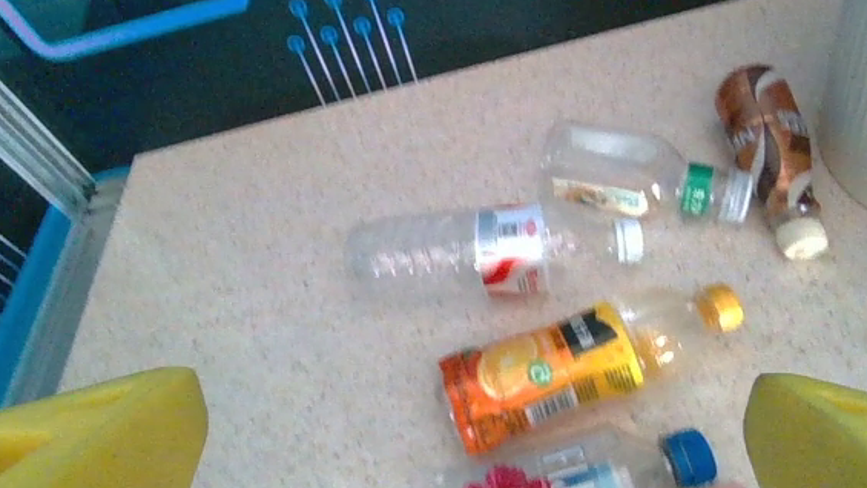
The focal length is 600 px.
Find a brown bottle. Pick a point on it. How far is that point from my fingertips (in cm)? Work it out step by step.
Where the fingertips would meet: pixel (471, 404), depth ~ 9.3 cm
Brown bottle: pixel (761, 117), depth ~ 47.4 cm
Forward = object depth - fingertip depth = 47.4 - 9.3 = 38.1 cm
Right of the fingertips ~ 23.7 cm
Down from the fingertips ~ -8.8 cm
Distance = sqrt(forward**2 + right**2 + down**2) = sqrt(38.1**2 + 23.7**2 + (-8.8)**2) = 45.7 cm
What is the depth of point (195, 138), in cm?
70.4
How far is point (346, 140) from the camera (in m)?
0.647
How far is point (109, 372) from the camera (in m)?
0.506
